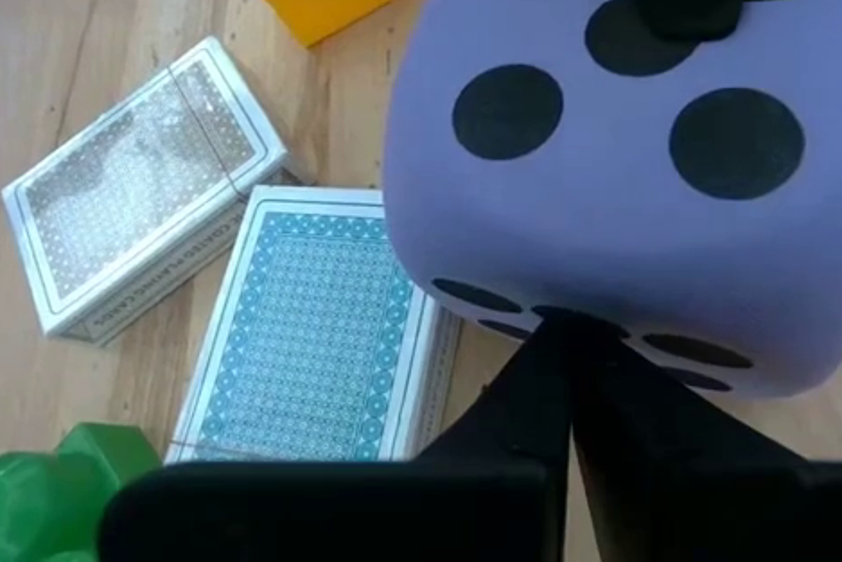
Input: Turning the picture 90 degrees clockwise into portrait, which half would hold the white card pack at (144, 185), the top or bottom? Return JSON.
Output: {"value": "top"}
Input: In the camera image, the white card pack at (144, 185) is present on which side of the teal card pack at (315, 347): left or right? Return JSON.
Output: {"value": "left"}
